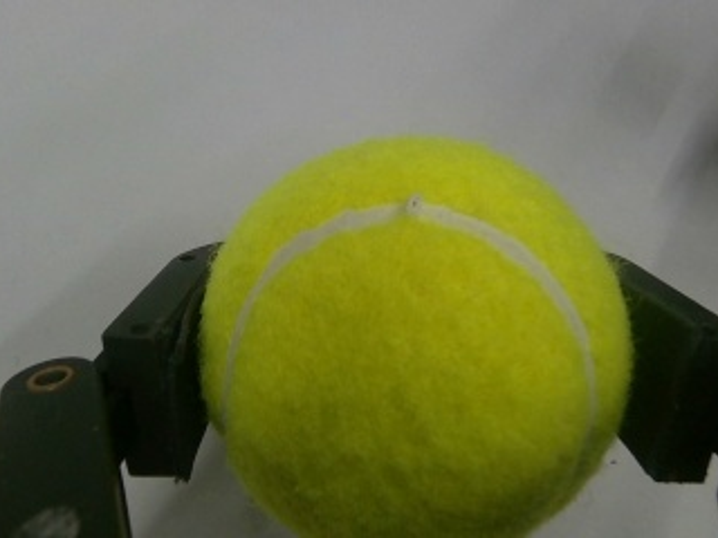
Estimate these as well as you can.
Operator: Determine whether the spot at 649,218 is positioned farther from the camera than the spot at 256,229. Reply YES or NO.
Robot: YES.
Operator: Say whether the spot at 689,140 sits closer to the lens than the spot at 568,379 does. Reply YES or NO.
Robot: NO.
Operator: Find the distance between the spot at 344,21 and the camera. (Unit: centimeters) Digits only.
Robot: 18.8
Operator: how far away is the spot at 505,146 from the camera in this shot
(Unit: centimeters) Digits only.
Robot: 18.0
